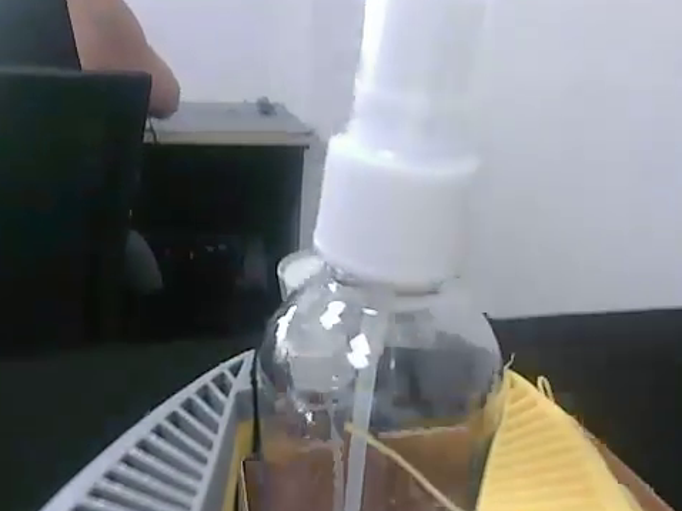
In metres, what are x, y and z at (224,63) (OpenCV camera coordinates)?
(-0.364, -0.601, 2.024)

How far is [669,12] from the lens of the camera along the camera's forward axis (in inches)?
31.87

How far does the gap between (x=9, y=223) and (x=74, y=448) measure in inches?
13.01

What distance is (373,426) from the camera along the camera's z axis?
9.8 cm

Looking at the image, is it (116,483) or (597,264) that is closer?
(116,483)

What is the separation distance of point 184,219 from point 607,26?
3.699ft

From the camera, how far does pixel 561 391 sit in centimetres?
45.1

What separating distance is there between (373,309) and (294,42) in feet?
6.755

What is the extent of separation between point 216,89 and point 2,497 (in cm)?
185.7

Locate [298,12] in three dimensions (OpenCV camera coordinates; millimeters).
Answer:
(-130, -749, 1991)

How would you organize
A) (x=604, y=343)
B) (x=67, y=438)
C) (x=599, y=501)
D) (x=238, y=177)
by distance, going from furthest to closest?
1. (x=238, y=177)
2. (x=604, y=343)
3. (x=67, y=438)
4. (x=599, y=501)

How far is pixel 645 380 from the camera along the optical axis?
18.65 inches

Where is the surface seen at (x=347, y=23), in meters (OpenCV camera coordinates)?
(0.017, -0.600, 1.674)

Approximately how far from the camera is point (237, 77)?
6.705ft

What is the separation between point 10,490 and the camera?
0.318 m

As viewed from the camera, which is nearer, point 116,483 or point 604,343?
point 116,483

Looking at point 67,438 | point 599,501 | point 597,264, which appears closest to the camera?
point 599,501

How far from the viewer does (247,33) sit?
2.010 meters

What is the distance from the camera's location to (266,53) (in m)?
2.037

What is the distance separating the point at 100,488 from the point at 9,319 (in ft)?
2.069

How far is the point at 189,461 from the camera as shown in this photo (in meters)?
0.095

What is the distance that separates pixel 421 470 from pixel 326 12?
6.069 feet

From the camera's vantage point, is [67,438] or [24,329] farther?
[24,329]
